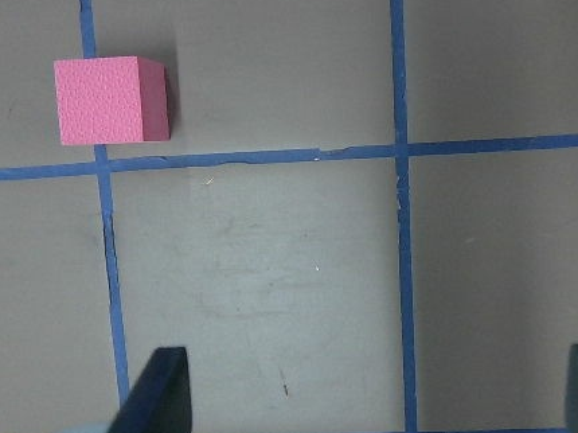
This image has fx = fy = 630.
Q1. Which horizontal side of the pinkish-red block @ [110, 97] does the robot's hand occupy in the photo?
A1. Right

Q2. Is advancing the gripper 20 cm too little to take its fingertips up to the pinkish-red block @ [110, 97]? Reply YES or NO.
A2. YES

